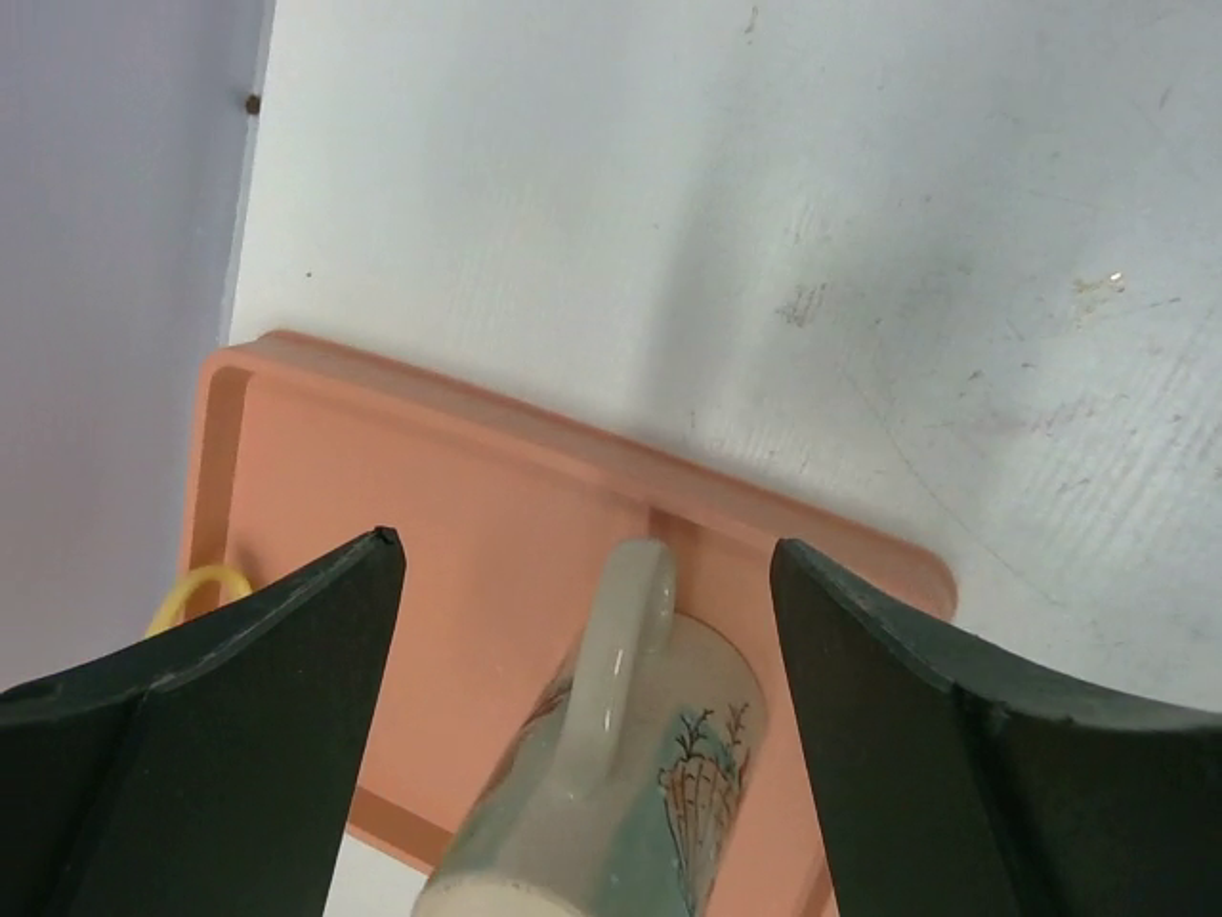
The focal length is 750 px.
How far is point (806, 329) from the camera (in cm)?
28.3
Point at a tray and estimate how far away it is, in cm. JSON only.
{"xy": [442, 497], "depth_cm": 33.5}
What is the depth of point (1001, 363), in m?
0.27
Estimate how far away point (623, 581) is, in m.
0.25
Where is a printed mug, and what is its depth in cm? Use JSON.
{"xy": [621, 784], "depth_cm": 21.7}
